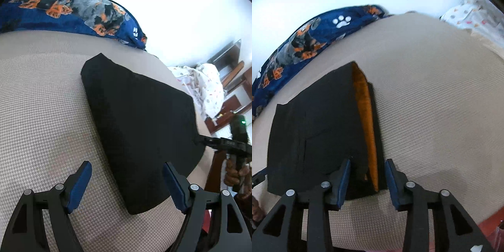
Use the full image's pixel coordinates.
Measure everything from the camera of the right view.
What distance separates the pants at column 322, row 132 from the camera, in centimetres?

About 15.7 centimetres

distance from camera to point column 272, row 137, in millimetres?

About 215 millimetres

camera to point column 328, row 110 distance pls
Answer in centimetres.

About 16.2 centimetres

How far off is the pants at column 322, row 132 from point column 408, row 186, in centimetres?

About 13.6 centimetres

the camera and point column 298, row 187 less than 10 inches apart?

Yes

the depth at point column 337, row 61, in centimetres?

About 29.1 centimetres

